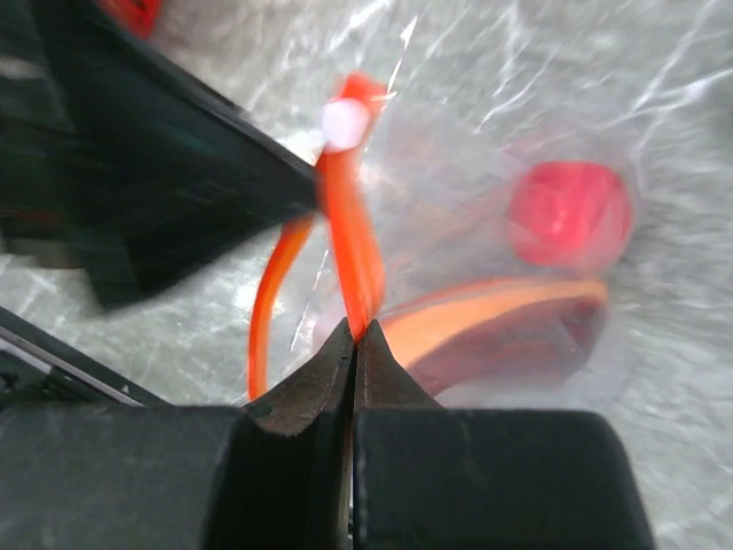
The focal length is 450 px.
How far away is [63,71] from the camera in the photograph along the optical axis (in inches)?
3.93

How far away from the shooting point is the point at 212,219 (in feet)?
0.454

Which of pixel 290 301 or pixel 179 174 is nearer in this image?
pixel 179 174

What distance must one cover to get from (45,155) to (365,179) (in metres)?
0.313

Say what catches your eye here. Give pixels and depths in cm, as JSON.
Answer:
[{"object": "zipper", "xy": [353, 258], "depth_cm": 13.7}]

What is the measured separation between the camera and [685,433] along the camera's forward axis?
13.34 inches

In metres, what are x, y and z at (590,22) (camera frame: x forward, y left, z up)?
(0.355, -0.172, 0.200)

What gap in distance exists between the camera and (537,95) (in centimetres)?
36.6

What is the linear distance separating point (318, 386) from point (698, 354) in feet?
1.176

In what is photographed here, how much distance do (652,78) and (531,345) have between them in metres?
0.227

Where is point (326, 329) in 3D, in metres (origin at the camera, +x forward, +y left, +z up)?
(0.415, 0.044, -0.052)

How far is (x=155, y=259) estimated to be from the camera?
129 millimetres

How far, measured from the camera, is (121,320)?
0.476 meters

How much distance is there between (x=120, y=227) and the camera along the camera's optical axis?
12.0 centimetres

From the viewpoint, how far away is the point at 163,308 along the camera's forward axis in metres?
0.462

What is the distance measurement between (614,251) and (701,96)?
0.131 meters

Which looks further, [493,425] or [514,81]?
[514,81]

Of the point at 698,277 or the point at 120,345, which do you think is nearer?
the point at 698,277
